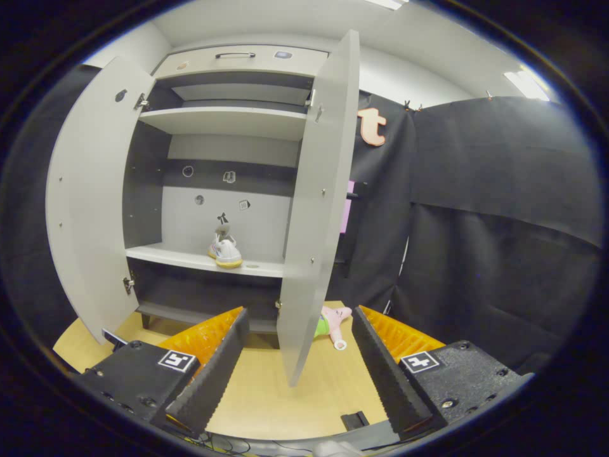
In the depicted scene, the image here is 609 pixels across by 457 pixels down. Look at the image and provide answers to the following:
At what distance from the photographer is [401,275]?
1.130 m

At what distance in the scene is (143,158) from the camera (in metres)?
0.439

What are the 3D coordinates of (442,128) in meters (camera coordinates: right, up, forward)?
(0.786, 0.648, 0.821)

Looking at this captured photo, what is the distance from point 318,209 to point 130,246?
56.9cm

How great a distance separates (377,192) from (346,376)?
988mm

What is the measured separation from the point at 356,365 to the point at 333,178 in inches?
25.63

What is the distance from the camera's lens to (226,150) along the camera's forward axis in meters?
0.664

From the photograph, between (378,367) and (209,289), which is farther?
(209,289)

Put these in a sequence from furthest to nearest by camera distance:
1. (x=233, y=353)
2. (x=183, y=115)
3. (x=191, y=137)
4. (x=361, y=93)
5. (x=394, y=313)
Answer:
(x=394, y=313) > (x=361, y=93) > (x=191, y=137) > (x=183, y=115) > (x=233, y=353)

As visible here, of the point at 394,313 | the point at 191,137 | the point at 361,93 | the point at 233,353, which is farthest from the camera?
the point at 394,313

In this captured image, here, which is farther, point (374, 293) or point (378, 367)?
point (374, 293)

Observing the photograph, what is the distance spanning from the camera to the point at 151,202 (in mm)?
560

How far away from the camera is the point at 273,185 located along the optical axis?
2.370 ft

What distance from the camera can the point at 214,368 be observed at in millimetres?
68

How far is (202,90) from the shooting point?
0.478 metres

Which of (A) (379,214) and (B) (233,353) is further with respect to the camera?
(A) (379,214)

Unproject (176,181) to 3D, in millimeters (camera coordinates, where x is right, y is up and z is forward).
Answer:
(-481, 207, 642)

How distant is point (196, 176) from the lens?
66.0 centimetres

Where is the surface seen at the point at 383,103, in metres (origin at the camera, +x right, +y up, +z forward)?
(0.501, 0.895, 0.979)

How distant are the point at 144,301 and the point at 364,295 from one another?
1.152 meters

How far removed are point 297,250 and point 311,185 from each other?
0.140 metres

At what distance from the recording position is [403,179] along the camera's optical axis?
3.494ft

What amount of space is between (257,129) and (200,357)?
630 millimetres
